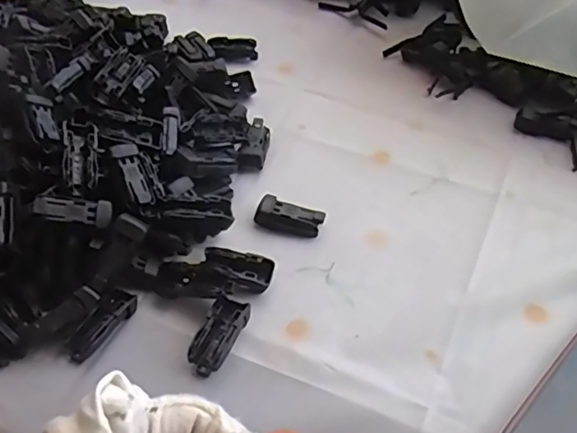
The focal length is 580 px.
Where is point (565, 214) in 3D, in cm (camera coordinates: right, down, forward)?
(20.0, -0.1, 41.8)

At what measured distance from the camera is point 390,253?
39.9cm

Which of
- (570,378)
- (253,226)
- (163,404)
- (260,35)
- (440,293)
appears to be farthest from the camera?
(260,35)

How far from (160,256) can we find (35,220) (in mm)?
79

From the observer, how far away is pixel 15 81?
1.335ft

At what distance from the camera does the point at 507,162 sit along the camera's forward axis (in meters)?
0.459

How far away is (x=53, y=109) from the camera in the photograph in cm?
40.4

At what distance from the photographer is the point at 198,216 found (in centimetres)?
37.3

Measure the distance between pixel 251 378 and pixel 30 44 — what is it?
0.295 m

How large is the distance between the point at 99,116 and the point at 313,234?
16.6 cm

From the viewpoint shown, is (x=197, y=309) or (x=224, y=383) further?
(x=197, y=309)

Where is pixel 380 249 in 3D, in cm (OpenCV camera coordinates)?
(6.4, 2.3, 40.1)

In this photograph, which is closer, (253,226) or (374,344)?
(374,344)

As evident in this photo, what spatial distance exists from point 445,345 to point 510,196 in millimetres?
142

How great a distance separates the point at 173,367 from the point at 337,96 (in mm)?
288

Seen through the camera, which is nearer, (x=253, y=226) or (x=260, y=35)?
(x=253, y=226)

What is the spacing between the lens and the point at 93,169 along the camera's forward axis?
37.0 cm

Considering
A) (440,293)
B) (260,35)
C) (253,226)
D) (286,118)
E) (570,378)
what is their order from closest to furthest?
(570,378) < (440,293) < (253,226) < (286,118) < (260,35)

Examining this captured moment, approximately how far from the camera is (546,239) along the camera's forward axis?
0.401m

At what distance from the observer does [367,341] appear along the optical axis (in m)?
0.351

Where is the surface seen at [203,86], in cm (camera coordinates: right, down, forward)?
(-7.0, -10.7, 47.4)

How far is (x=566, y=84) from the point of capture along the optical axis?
491 mm

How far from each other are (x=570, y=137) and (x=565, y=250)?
128 mm
